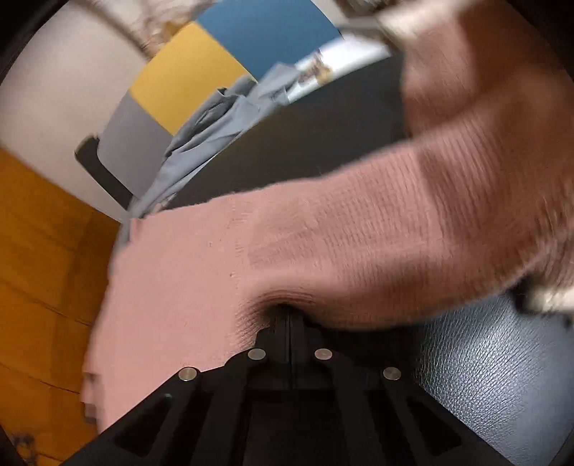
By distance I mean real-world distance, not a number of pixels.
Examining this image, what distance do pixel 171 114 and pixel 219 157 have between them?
0.601m

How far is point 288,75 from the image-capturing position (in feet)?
1.472

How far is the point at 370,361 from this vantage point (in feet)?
0.297

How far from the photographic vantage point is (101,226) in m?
1.071

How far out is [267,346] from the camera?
78 mm

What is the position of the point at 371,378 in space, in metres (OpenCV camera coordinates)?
(0.029, 0.042, 0.061)

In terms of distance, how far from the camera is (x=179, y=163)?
2.109 feet

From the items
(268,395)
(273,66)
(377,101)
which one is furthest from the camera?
(273,66)

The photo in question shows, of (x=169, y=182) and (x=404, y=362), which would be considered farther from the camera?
(x=169, y=182)

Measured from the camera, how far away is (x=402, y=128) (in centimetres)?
12.4

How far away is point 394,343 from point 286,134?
222 millimetres

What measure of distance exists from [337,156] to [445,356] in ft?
0.494

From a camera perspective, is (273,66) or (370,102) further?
(273,66)

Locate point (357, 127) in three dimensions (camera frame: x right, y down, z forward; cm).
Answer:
(6.0, -10.2, 15.3)

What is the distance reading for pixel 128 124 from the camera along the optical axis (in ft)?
2.159

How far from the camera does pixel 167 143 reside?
29.11 inches

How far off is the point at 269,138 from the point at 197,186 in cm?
16.0

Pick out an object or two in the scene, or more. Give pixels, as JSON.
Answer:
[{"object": "dark leather-textured tabletop", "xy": [494, 362]}, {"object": "pink knit sweater", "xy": [358, 251]}]
